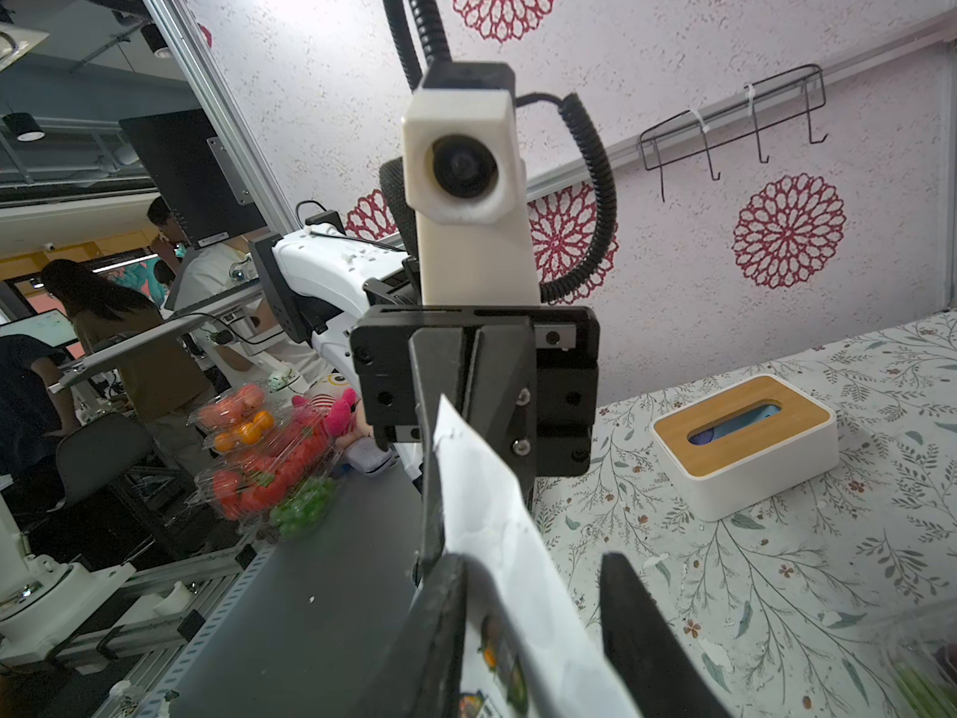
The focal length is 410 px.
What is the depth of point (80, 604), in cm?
70.4
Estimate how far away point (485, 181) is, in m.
0.135
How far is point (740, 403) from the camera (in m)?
0.520
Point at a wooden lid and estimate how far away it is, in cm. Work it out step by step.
Location: (742, 440)
Endpoints: (672, 452), (800, 394)
Size in pixels = √((800 - 672)² + (452 - 394)²) = 141 px
True size ≈ 17.0 cm
Depth = focal length × true size / size in pixels = 410 × 17.0 / 141 = 49.4 cm
